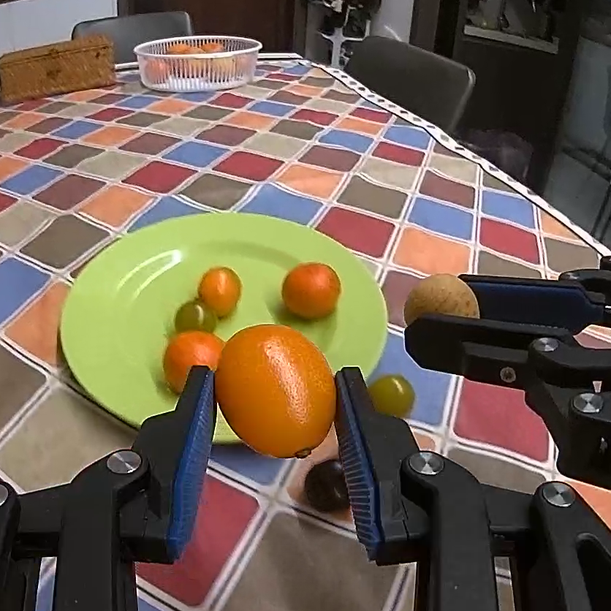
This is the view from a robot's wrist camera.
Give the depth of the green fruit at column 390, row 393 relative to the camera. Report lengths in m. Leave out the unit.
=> 0.240
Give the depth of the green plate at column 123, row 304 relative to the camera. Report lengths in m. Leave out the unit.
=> 0.305
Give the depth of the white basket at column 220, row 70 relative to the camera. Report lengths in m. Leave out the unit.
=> 0.794
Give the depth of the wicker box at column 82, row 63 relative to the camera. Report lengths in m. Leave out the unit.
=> 0.792
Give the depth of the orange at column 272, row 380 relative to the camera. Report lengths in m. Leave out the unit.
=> 0.110
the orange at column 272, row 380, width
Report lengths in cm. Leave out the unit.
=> 3.1
